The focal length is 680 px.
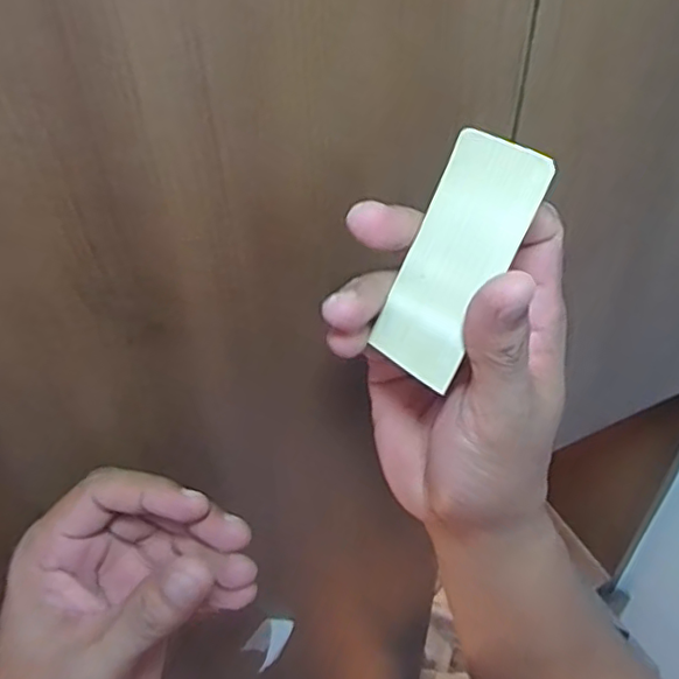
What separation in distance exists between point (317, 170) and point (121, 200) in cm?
7.4

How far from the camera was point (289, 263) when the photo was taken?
28.3 centimetres

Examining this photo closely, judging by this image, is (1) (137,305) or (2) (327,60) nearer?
(2) (327,60)

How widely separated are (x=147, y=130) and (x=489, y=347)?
13.3cm

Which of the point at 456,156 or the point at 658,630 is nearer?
the point at 456,156

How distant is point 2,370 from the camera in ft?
0.832

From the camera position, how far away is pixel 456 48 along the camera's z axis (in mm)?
258

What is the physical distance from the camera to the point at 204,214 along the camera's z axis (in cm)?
25.1

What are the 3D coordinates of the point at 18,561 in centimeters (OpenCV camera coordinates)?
(-13.5, 9.3, 28.5)

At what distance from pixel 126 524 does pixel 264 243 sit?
140 millimetres

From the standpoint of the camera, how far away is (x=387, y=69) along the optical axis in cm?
24.9

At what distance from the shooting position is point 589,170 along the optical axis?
0.336 metres

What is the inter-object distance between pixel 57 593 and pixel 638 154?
0.341m

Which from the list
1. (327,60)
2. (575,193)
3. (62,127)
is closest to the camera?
(62,127)

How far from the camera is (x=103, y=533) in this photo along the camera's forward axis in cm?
29.7

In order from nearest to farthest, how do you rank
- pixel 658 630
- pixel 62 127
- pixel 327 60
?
pixel 62 127
pixel 327 60
pixel 658 630

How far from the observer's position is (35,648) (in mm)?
273

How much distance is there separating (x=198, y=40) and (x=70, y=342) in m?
0.121

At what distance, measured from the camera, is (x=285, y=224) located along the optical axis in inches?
10.58

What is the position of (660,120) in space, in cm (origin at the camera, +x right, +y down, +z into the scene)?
(16.2, -11.0, 34.2)

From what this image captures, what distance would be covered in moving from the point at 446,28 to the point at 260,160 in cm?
8.4

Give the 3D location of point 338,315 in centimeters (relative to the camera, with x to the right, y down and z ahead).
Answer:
(0.0, -0.8, 23.9)

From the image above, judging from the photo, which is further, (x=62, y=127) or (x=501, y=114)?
(x=501, y=114)
